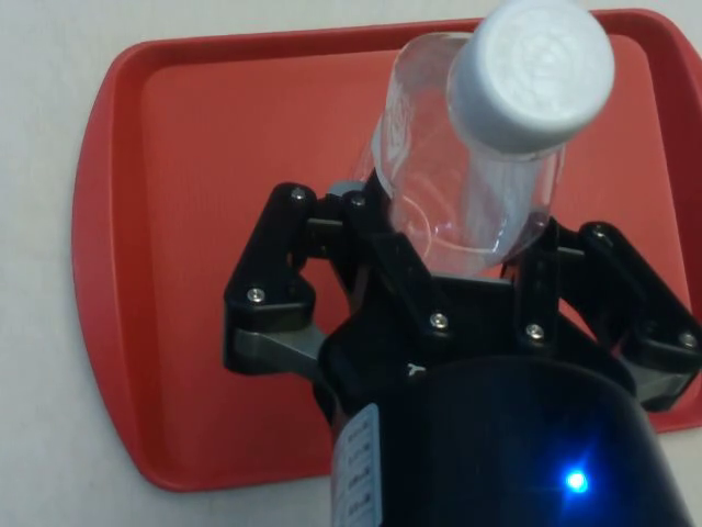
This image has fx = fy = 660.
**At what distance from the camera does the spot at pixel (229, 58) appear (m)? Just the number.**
0.412

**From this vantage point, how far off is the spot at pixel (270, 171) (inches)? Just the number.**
16.0

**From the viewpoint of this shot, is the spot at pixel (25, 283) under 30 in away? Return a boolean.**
True

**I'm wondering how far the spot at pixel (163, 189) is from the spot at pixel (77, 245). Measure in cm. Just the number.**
6.1

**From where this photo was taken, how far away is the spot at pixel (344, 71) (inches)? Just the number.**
16.5

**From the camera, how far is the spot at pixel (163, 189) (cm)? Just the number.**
40.0

